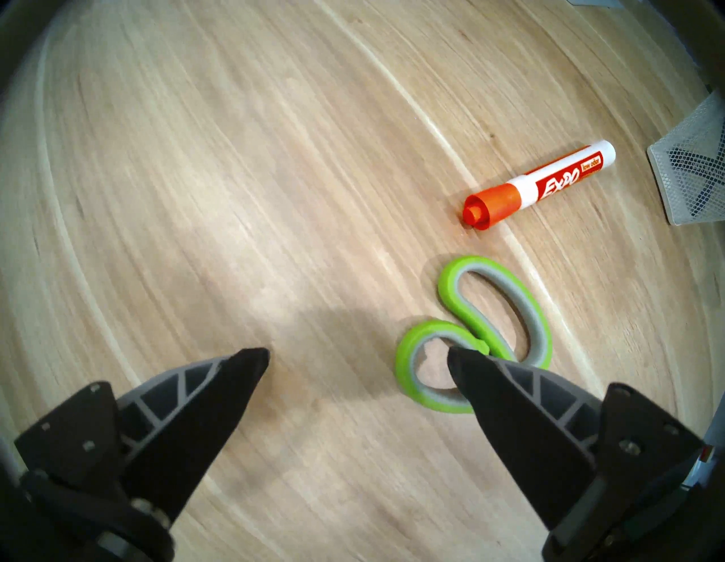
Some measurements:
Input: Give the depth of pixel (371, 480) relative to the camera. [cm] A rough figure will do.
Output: About 12 centimetres.
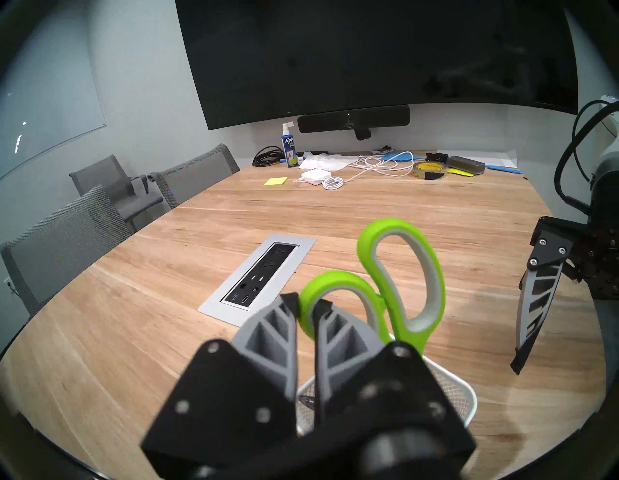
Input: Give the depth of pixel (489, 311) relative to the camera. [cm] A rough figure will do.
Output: About 29 centimetres.
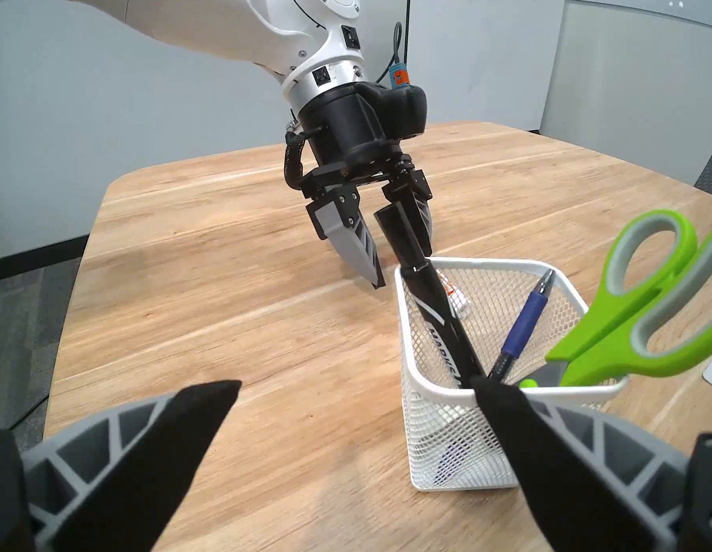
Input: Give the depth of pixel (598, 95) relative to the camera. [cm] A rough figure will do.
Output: About 227 centimetres.
